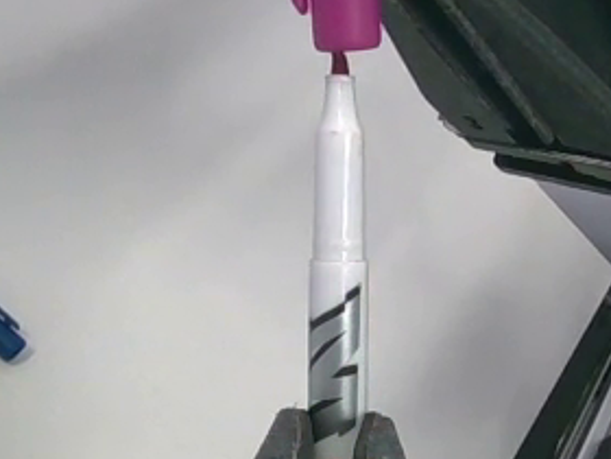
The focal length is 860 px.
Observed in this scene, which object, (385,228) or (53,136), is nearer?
(53,136)

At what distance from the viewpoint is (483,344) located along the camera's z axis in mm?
501

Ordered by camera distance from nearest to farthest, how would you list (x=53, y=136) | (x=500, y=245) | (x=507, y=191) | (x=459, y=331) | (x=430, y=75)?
(x=430, y=75) < (x=53, y=136) < (x=459, y=331) < (x=500, y=245) < (x=507, y=191)

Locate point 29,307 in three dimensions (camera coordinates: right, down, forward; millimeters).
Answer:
(-113, 33, 360)

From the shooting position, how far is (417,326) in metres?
0.479

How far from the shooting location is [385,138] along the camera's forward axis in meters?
0.561

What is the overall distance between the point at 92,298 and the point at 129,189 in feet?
0.222

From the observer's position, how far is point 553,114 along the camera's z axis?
0.552ft

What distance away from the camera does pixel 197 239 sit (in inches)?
16.91

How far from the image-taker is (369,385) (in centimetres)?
43.5

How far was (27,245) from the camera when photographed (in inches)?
14.82

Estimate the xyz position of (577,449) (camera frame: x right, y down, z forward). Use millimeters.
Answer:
(164, 132, 493)

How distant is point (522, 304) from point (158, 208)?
0.249m

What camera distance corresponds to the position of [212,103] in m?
0.489

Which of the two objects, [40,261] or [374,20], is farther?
[40,261]

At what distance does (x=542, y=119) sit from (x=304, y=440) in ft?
0.274

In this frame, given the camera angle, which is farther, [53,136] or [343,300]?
[53,136]

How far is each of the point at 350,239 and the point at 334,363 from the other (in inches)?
0.80

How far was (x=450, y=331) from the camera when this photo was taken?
491 mm

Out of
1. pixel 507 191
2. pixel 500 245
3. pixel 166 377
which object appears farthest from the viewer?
pixel 507 191

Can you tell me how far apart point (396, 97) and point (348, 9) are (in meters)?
0.463

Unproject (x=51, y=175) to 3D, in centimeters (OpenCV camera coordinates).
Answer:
(-11.4, -2.3, 40.4)

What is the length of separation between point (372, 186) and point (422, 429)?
15.8cm
